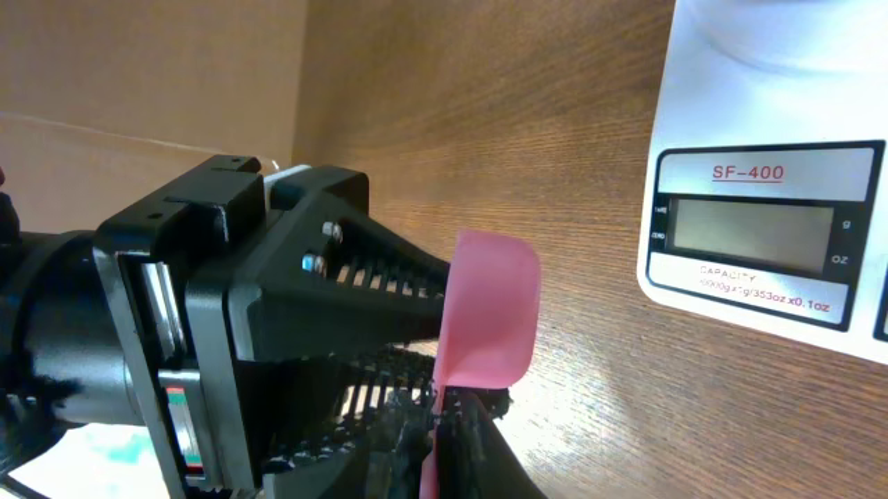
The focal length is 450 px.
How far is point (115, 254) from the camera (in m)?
0.093
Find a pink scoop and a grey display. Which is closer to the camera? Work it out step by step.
Pink scoop: at (491, 297), depth ~ 10.6 cm
Grey display: at (774, 234), depth ~ 14.9 cm
Depths: 10.6 < 14.9
Closer to the camera: pink scoop
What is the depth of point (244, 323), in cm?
10.0
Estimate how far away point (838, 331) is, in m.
0.135
